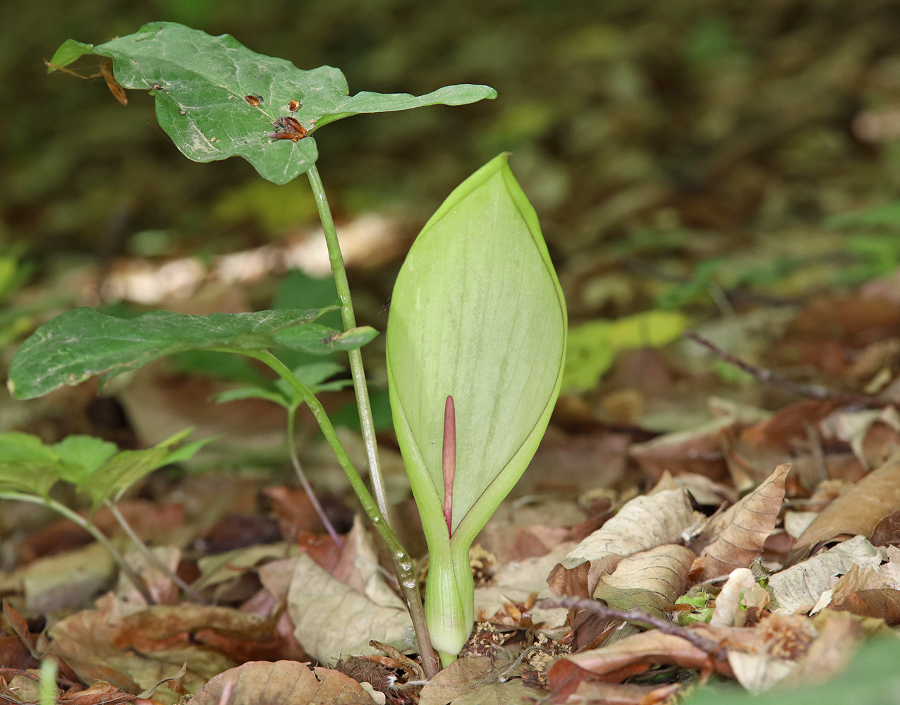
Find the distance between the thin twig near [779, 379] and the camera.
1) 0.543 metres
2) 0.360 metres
1
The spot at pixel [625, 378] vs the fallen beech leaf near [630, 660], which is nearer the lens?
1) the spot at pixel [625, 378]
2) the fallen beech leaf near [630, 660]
2
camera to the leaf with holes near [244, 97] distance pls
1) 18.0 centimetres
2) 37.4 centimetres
2
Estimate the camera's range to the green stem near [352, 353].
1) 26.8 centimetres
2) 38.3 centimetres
2
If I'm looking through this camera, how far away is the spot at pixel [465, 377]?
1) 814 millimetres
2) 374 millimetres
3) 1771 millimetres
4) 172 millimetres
2
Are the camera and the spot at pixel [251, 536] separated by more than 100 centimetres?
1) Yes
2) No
2
